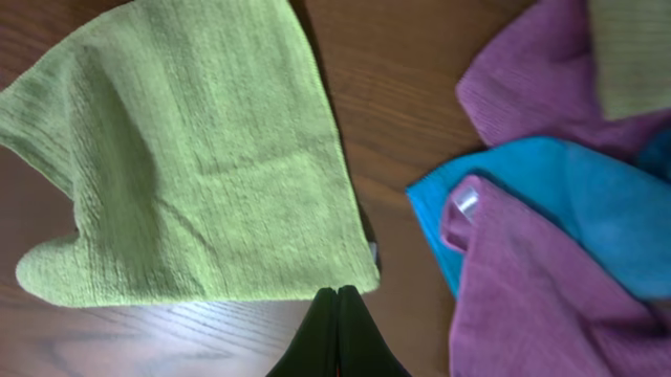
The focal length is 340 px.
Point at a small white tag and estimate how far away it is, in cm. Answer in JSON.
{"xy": [467, 198], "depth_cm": 28.4}
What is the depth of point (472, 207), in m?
0.283
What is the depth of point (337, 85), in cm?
29.1
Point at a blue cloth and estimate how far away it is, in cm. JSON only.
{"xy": [602, 199], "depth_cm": 27.2}
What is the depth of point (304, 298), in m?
0.317
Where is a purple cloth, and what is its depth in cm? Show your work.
Position in the image: (525, 88)
Edge pixels: (503, 30), (593, 148)
Size in the image = √((593 - 503)² + (148 - 30)²) = 148 px
Actual size ≈ 12.1 cm
Depth = focal length × actual size / size in the image = 340 × 12.1 / 148 = 27.8 cm
